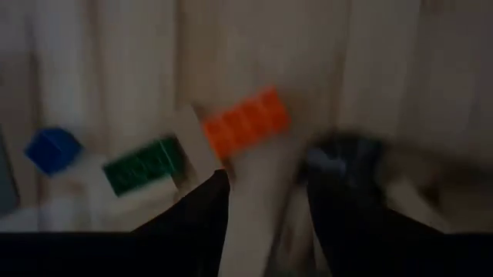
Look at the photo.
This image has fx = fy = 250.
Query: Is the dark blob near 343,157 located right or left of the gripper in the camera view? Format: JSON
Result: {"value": "right"}
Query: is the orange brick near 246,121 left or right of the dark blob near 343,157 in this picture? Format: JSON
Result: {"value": "left"}
